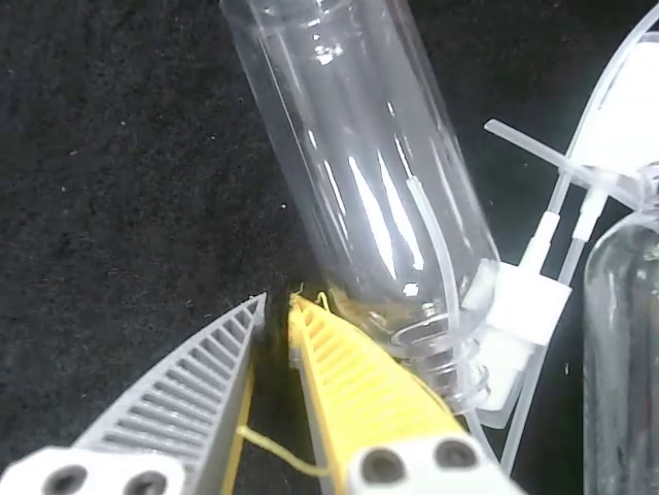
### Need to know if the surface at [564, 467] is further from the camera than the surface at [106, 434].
yes

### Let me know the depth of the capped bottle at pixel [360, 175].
12.0 centimetres

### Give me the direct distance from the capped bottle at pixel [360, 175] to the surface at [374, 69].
2.8 centimetres

